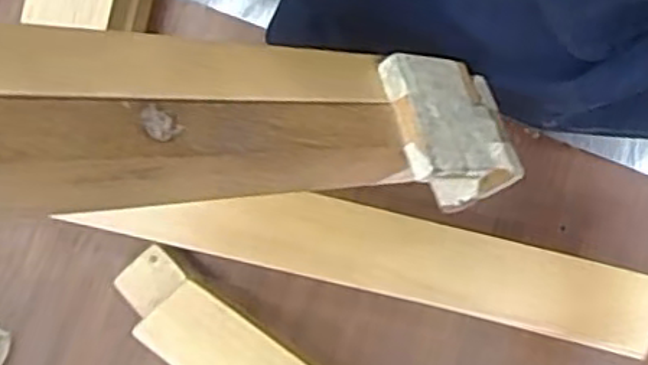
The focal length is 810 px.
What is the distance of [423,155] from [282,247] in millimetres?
153

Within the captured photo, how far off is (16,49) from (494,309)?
0.33m

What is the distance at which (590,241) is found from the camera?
20.97 inches

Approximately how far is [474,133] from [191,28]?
28.0 centimetres

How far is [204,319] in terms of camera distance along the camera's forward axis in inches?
20.05

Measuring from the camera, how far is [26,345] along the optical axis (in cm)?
57.6

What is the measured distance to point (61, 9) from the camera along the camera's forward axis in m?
0.54

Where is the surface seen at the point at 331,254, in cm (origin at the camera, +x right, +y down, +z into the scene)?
(0.5, 4.3, 49.5)

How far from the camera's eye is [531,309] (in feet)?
1.63

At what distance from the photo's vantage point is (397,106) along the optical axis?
0.37m

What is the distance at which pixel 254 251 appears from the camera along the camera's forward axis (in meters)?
0.48

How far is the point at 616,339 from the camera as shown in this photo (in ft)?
1.57

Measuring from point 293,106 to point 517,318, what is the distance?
0.24 meters

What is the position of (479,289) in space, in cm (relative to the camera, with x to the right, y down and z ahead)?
(9.7, 6.7, 50.3)

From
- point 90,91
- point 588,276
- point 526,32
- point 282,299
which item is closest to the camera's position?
point 90,91

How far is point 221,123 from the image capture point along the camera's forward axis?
302 millimetres

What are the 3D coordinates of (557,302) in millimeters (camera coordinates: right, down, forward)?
(144, 74, 494)

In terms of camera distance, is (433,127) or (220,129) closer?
(220,129)

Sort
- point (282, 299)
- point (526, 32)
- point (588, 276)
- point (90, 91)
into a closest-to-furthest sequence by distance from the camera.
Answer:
point (90, 91) < point (526, 32) < point (588, 276) < point (282, 299)

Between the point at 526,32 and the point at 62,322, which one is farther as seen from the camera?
the point at 62,322

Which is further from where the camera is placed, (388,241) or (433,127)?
(388,241)

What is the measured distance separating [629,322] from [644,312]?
11mm

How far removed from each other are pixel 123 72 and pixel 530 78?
0.756ft
